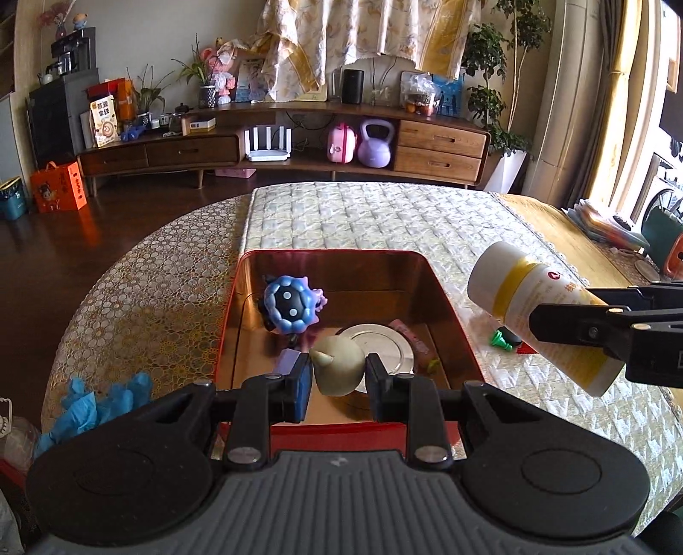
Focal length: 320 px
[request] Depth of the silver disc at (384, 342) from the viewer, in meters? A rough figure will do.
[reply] roughly 0.26m
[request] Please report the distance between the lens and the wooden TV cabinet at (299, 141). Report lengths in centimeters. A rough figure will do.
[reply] roughly 181cm
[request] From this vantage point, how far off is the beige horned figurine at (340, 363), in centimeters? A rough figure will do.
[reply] roughly 14cm
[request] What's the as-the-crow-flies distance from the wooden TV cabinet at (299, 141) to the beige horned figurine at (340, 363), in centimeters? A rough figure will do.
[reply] roughly 191cm
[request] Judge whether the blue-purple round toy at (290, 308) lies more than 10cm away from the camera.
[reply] yes
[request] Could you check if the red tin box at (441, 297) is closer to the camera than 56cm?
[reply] yes
